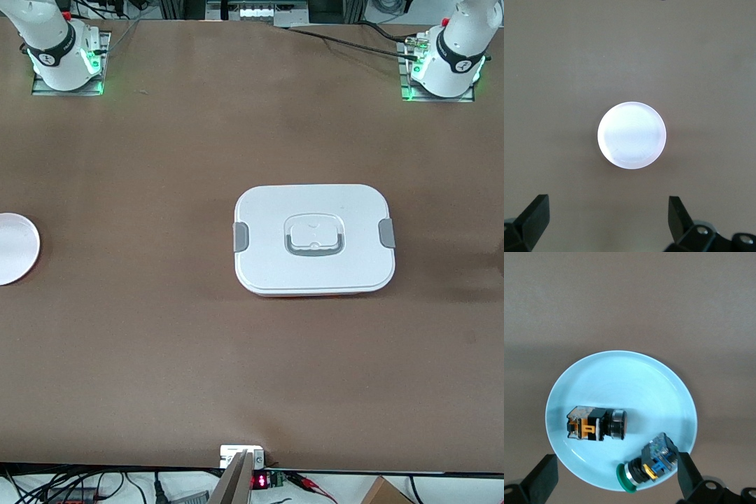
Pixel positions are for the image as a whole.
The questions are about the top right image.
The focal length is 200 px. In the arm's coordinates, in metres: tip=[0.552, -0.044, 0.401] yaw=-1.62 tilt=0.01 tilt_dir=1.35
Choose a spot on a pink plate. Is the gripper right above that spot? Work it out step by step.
Pink plate: at (632, 134)
Where the gripper would land: (620, 132)
Gap right in the image: about 0.032 m
Gap up in the image: about -0.006 m
Image right, in the arm's axes = (cos(yaw), sin(yaw)) = (cos(-1.62), sin(-1.62)) = (-0.049, -0.999)
Image up, in the arm's axes = (-sin(yaw), cos(yaw)) = (0.999, -0.049)
Move = gap right * image right + gap up * image up = 0.032 * (-0.049, -0.999) + (-0.006) * (0.999, -0.049) = (-0.008, -0.032) m
Target = tip + move = (0.552, -0.044) + (-0.008, -0.032) = (0.544, -0.076) m
Distance to move = sqrt((-0.008)^2 + (-0.032)^2) = 0.033 m
Lined up (within 0.02 m)? 0.033 >= 0.02, so no
